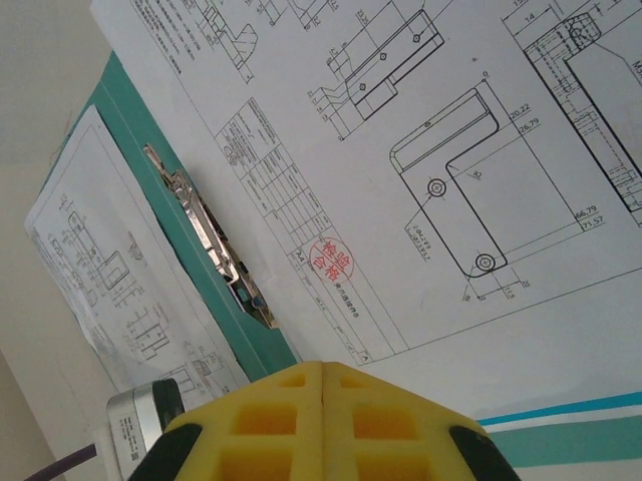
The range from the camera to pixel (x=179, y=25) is 20.9 cm.
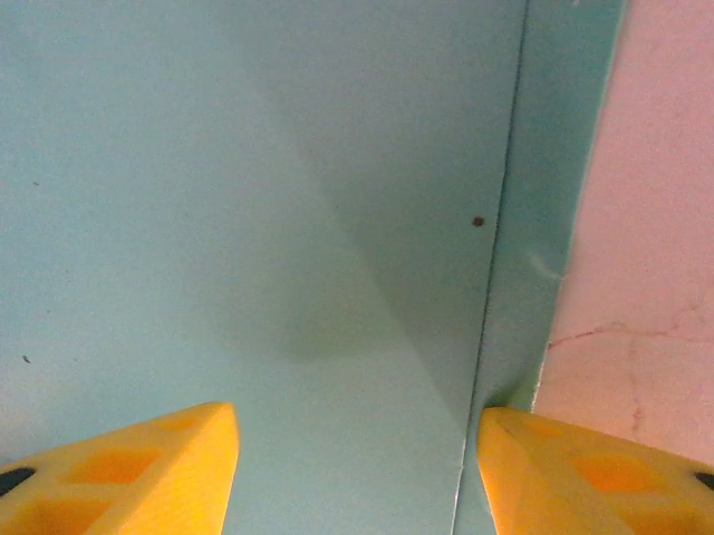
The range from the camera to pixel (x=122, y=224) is 10.7 cm.
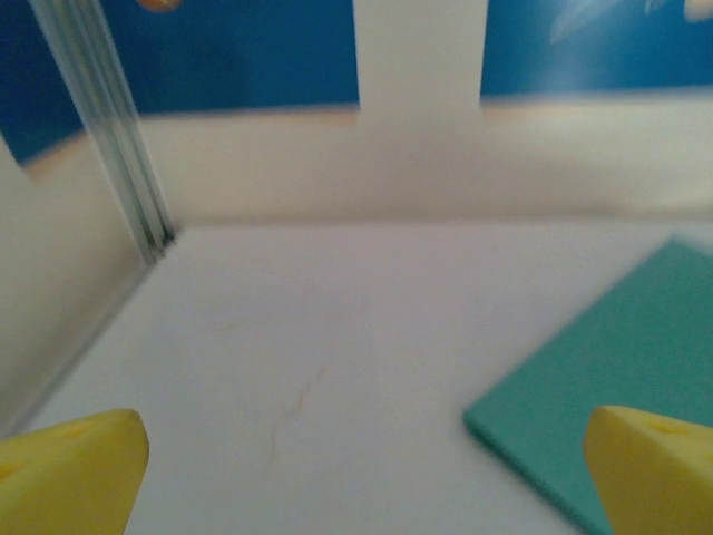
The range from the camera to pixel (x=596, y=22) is 41.3 cm.
